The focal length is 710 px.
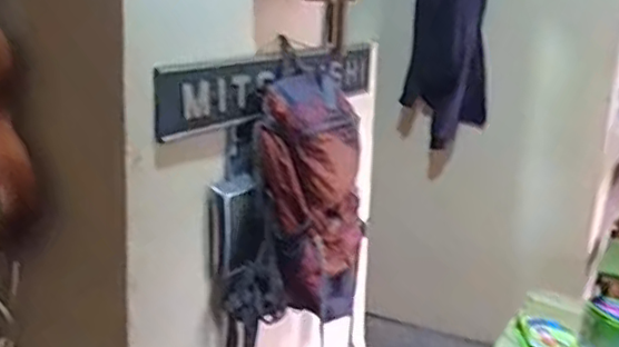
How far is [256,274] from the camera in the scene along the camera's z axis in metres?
1.687

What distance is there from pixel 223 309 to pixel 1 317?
20.75 inches

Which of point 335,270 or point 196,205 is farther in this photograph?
point 335,270

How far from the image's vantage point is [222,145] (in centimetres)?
159.4

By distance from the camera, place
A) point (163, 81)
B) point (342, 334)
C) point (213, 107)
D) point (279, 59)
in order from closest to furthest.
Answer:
1. point (163, 81)
2. point (213, 107)
3. point (279, 59)
4. point (342, 334)

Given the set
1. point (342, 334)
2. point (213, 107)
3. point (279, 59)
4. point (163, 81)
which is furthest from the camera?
point (342, 334)

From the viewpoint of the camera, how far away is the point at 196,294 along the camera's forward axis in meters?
1.584

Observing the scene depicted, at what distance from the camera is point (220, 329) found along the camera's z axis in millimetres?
1692

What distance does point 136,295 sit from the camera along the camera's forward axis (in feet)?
4.839

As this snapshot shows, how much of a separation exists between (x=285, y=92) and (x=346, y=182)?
0.274 metres

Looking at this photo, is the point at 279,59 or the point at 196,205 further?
the point at 279,59

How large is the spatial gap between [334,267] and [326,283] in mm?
45

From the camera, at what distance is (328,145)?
1.716 metres

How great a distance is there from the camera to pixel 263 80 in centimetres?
170.4

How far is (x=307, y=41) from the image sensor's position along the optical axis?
1.888 metres

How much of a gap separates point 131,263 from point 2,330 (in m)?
0.507

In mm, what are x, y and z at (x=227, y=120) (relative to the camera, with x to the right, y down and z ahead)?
(-184, -119, 1598)

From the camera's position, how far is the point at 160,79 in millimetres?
1413

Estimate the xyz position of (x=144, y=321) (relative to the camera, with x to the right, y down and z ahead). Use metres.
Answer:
(-0.346, 0.311, 1.484)

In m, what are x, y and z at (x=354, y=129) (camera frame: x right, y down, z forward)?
(0.115, -0.112, 1.809)

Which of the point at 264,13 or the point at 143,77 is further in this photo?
the point at 264,13

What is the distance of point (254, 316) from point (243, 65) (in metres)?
0.586

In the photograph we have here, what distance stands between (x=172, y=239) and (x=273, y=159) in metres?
0.319
